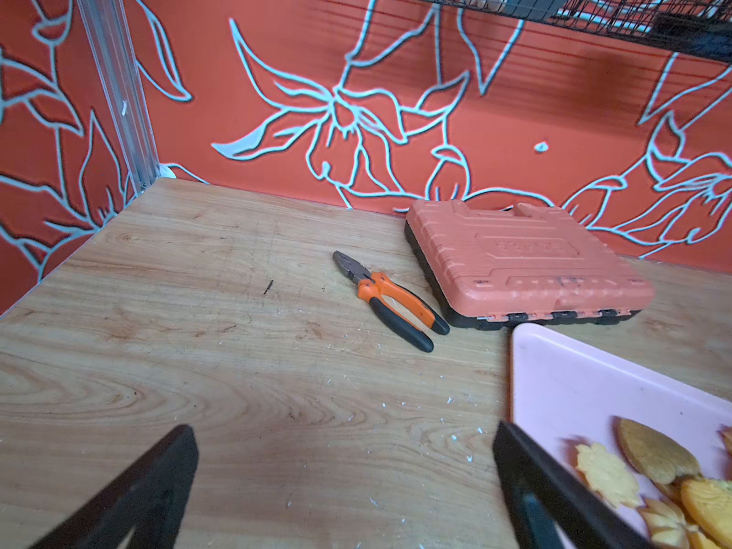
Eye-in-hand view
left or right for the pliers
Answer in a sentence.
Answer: That's right.
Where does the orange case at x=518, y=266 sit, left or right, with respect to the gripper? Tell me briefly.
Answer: Right.
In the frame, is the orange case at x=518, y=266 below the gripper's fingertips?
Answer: No.
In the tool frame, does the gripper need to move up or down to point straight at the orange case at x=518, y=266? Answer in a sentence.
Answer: The gripper should go down.
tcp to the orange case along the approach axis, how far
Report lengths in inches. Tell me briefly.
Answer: About 10.3 inches along the axis.
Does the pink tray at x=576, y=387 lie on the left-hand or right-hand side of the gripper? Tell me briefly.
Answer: The pink tray at x=576, y=387? right.
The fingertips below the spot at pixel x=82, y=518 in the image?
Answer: No.
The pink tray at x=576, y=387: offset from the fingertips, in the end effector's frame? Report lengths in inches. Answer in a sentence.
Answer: Go 9.5 inches right, 6.3 inches down and 6.6 inches forward.
